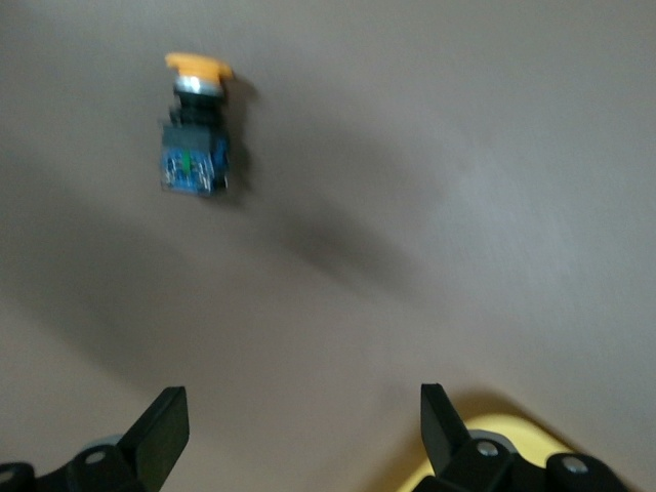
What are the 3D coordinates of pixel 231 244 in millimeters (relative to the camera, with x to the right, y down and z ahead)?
(-70, -2, 278)

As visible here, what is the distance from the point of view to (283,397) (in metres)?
0.293

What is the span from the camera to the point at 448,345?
0.878 ft

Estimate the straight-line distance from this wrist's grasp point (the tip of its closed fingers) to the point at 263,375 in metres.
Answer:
0.139

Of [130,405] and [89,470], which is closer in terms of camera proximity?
[89,470]

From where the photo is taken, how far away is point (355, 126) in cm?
25.1

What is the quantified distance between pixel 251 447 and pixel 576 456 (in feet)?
0.862

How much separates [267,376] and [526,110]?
248 mm

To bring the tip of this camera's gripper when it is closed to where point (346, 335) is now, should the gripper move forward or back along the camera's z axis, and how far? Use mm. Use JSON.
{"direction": "forward", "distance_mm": 114}

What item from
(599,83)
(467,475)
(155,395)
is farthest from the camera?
(155,395)

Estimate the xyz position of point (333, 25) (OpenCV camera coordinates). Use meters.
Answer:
(0.002, -0.137, 0.242)

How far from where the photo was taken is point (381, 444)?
0.945 ft

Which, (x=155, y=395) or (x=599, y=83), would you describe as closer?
(x=599, y=83)

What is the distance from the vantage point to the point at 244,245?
277 mm

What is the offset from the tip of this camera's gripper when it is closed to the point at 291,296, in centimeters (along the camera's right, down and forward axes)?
(-1.6, -2.5, 11.5)

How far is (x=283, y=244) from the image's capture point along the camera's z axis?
273mm

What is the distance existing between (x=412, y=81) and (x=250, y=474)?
30.9 cm

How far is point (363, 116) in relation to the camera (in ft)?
0.818

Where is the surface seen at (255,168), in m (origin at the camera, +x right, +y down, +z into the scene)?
(-0.050, -0.053, 0.266)

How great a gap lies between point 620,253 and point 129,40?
13.54 inches

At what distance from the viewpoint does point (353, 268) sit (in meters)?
0.268

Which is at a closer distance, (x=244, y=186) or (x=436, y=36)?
(x=436, y=36)

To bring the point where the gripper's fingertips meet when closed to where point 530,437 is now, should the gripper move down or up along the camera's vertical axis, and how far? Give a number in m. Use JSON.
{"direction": "down", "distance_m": 0.057}

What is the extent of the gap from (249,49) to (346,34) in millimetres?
63

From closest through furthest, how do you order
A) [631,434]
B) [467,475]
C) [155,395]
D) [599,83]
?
[467,475] < [599,83] < [631,434] < [155,395]

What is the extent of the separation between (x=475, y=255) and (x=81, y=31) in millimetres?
303

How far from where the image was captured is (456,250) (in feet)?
0.838
